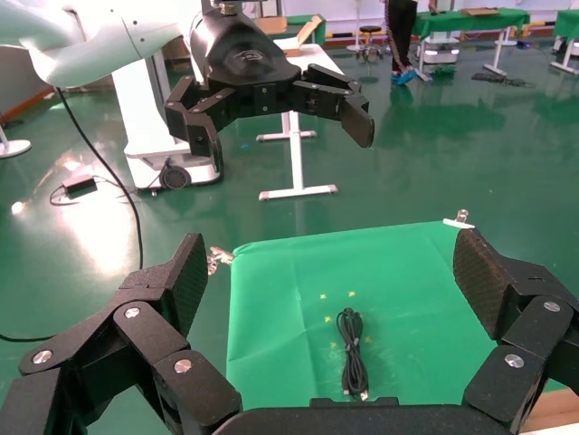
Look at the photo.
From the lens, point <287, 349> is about 68.2 centimetres away.
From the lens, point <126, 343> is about 9.7 centimetres away.
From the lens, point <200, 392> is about 7.5 centimetres away.
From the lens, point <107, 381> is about 9.6 centimetres away.
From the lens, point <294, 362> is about 65.8 centimetres away.
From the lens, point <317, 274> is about 84.0 centimetres away.
